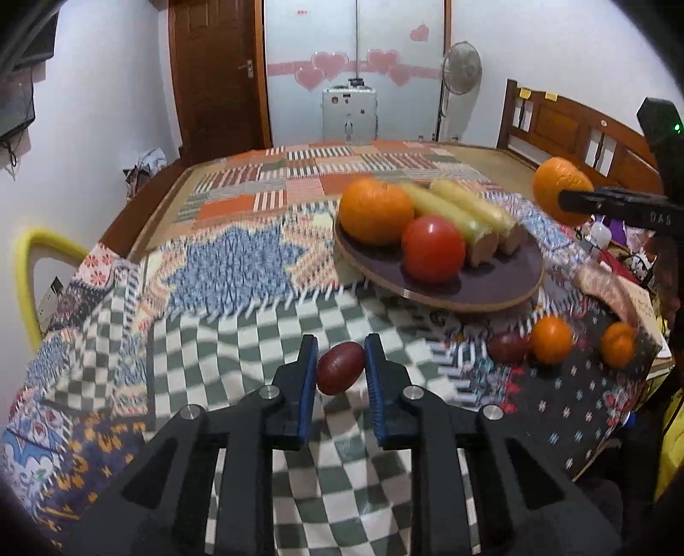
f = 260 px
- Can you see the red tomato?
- yes
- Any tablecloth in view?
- yes
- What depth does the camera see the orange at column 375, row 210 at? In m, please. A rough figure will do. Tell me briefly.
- Approximately 0.19 m.
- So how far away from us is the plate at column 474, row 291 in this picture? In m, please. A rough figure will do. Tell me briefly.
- The camera is 0.18 m from the plate at column 474, row 291.
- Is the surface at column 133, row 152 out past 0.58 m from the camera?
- yes
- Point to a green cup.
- There isn't a green cup in this view.
